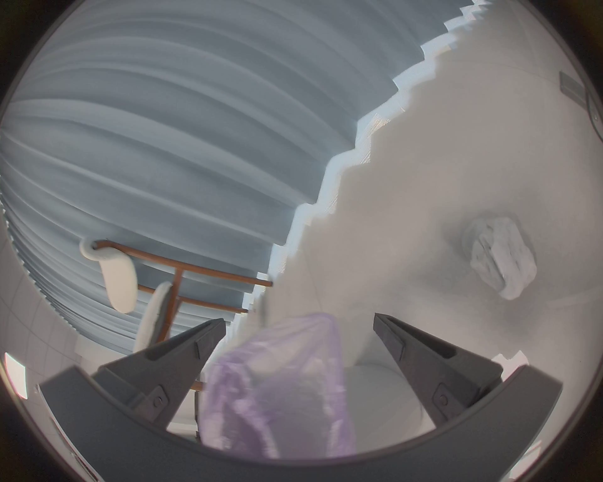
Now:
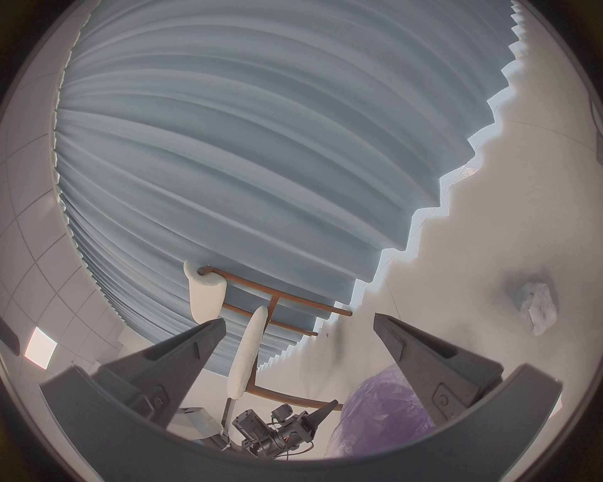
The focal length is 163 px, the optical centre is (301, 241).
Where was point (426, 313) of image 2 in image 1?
[340, 273]
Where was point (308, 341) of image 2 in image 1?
[241, 319]
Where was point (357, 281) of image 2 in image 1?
[274, 245]
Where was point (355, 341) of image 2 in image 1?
[276, 314]
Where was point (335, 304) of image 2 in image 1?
[258, 275]
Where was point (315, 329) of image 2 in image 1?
[244, 306]
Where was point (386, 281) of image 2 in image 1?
[303, 242]
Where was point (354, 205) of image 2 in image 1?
[246, 149]
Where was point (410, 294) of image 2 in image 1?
[324, 253]
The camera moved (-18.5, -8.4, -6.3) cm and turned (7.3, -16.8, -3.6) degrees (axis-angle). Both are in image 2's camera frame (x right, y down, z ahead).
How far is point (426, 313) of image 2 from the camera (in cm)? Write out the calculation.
Match in image 1: (340, 273)
Lens distortion: too large to triangulate
Estimated depth ≈ 40.0 cm
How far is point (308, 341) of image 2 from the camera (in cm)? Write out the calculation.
Match in image 1: (241, 319)
Lens distortion: too large to triangulate
Estimated depth ≈ 103.1 cm
